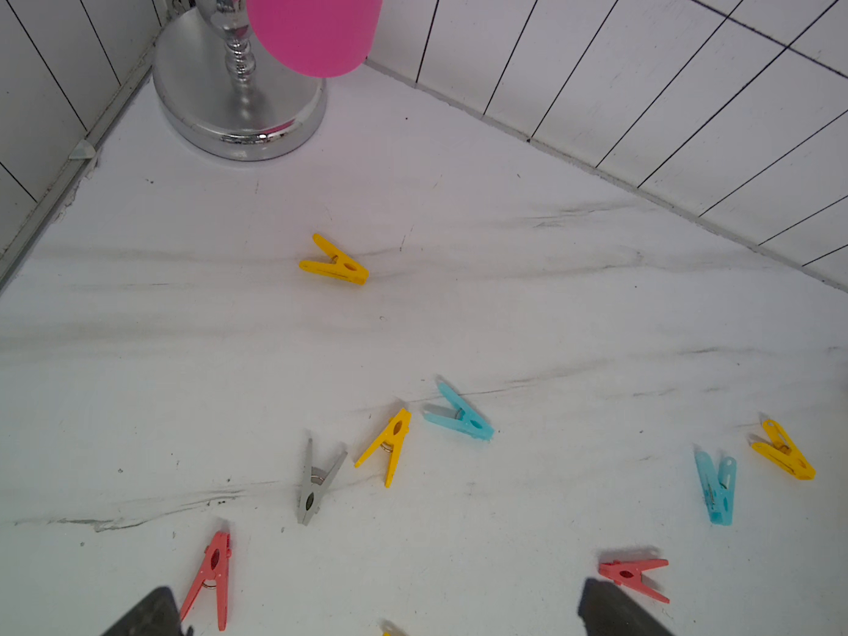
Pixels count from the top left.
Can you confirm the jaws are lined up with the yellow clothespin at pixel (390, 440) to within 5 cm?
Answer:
no
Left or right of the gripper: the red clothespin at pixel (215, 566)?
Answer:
Left, I think.
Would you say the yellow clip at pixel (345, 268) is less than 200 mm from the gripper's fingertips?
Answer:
no
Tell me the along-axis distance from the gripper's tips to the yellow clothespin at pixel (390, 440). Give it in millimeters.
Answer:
The yellow clothespin at pixel (390, 440) is 192 mm ahead.
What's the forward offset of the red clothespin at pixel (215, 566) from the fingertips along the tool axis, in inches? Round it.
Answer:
Roughly 5 in ahead of the tips.
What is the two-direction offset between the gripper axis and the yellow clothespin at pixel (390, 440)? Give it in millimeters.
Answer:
The alignment correction needed for the yellow clothespin at pixel (390, 440) in the tool frame is 17 mm right and 100 mm down.
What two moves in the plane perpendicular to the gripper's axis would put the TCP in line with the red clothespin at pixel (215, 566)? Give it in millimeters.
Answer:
The in-plane displacement from the gripper axis to the red clothespin at pixel (215, 566) amounts to 103 mm left and 148 mm down.
